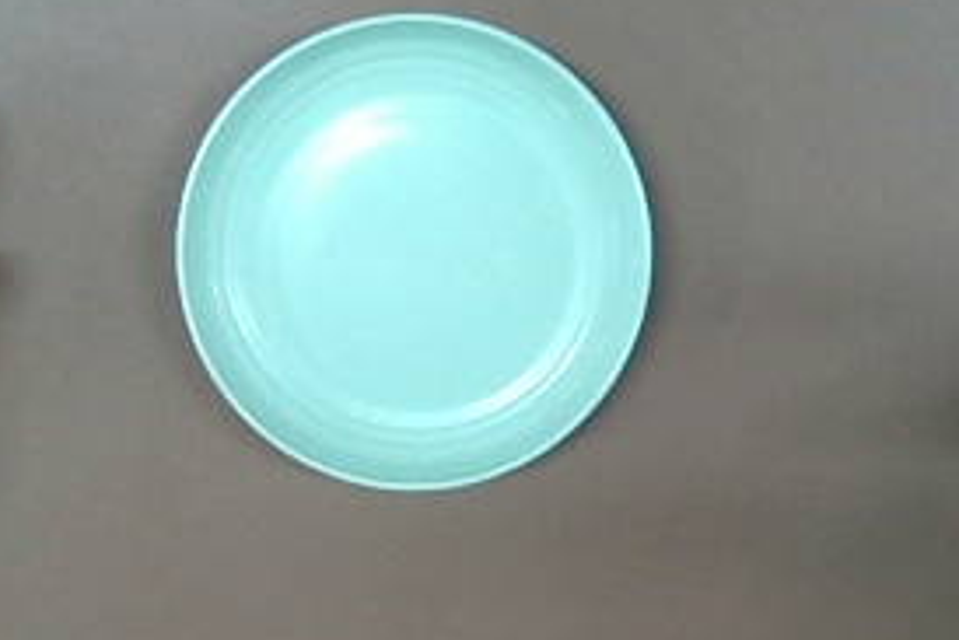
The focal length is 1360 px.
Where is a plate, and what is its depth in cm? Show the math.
Pixel: (418, 243)
Endpoints: (176, 251), (649, 251)
Span in the image = 649 - 176 = 473 px
Physical span ≈ 19.8 cm
Depth = focal length · physical span / span in the image = 1360 · 19.8 / 473 = 56.9 cm
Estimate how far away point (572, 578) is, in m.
0.625
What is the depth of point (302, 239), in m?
0.588
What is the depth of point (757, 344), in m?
0.595
